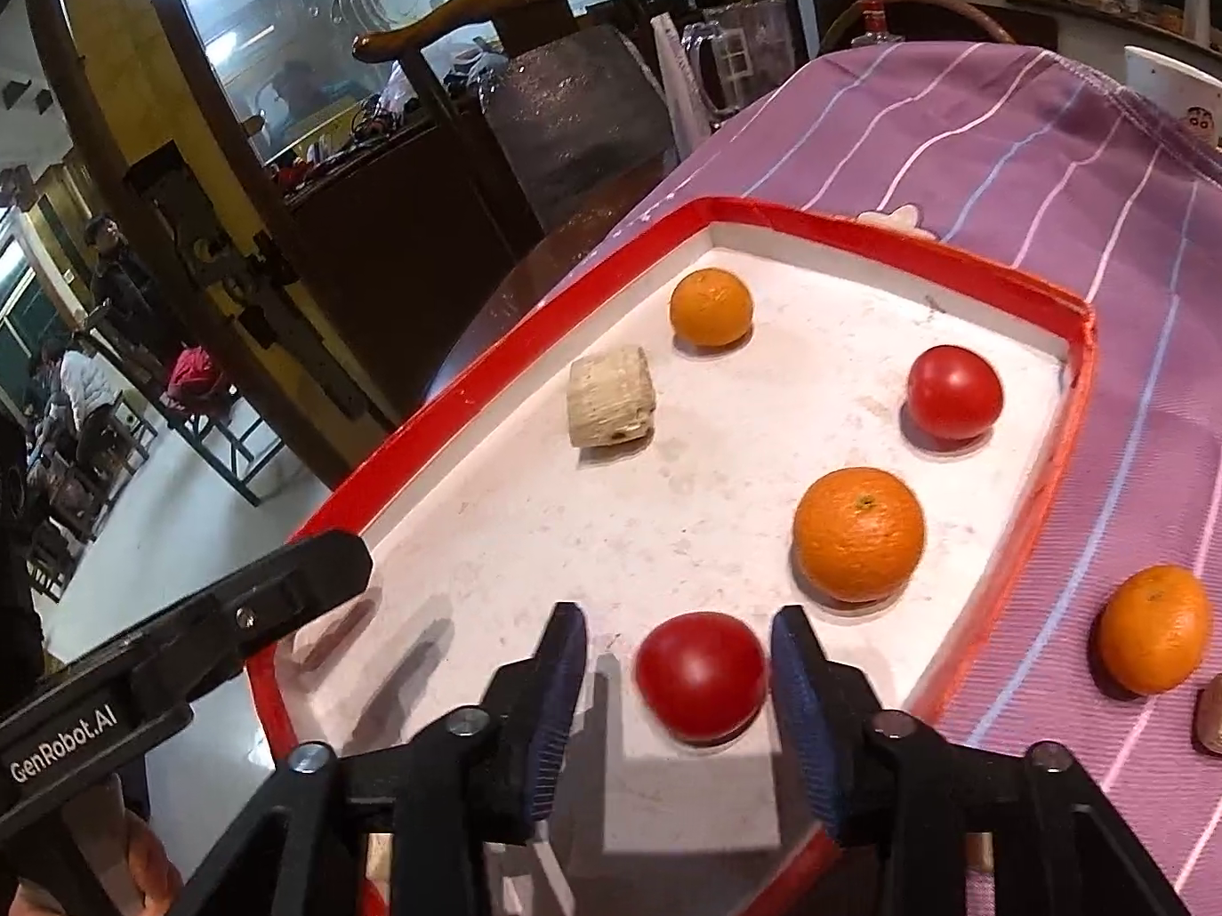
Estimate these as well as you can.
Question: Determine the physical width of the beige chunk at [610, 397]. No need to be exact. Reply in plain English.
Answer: A gripper closing on the beige chunk at [610, 397] needs an opening of about 31 mm.

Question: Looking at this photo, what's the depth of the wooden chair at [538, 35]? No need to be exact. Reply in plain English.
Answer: The distance from the camera to the wooden chair at [538, 35] is 508 mm.

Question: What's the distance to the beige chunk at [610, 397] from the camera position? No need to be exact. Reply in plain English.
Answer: The depth of the beige chunk at [610, 397] is 185 mm.

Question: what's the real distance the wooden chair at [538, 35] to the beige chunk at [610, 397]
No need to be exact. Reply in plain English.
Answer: The beige chunk at [610, 397] lies at a distance from the wooden chair at [538, 35] of about 639 mm.

